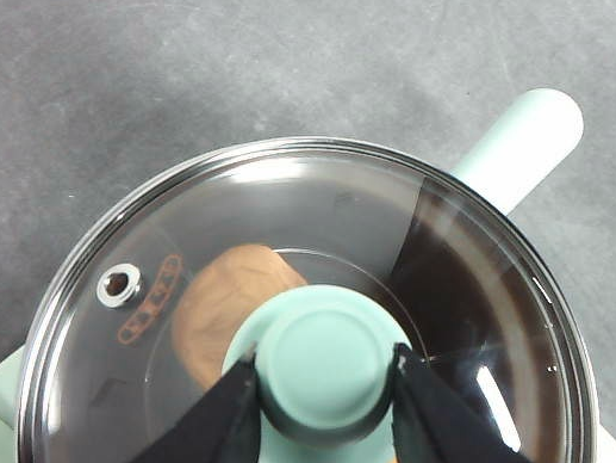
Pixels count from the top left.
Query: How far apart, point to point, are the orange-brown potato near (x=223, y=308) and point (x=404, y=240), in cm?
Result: Around 6.3 cm
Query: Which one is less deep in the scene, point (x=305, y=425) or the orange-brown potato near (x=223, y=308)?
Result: Point (x=305, y=425)
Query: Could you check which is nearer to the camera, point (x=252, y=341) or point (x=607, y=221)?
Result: Point (x=252, y=341)
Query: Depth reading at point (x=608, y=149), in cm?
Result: Around 35.7 cm
